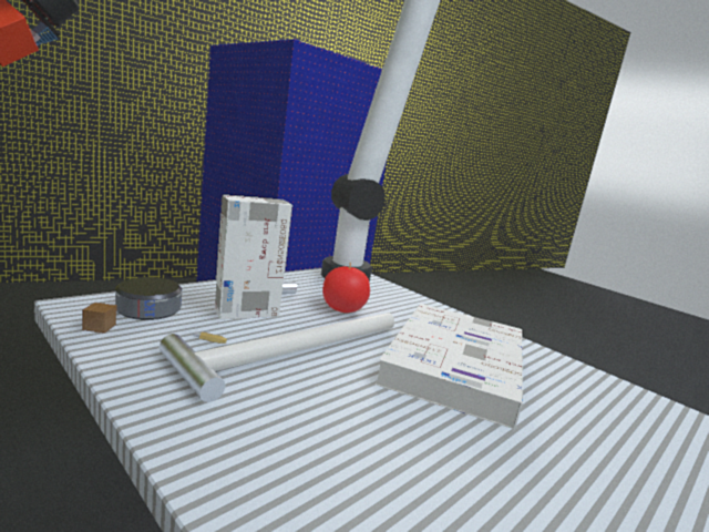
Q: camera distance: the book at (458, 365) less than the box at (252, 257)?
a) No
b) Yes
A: b
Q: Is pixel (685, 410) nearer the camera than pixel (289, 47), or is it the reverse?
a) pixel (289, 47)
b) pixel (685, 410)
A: b
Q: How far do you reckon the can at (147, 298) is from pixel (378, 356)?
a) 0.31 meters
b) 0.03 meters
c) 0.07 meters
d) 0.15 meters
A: a
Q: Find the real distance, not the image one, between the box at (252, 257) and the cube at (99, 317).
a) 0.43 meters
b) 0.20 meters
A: b
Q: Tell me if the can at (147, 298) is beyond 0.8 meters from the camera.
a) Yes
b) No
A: b
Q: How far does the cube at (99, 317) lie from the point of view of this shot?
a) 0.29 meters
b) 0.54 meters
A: b
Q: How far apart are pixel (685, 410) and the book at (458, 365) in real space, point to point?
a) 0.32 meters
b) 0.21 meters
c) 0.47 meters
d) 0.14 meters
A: a
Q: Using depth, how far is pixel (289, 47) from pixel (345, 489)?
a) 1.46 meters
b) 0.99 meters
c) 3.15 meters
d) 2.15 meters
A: a
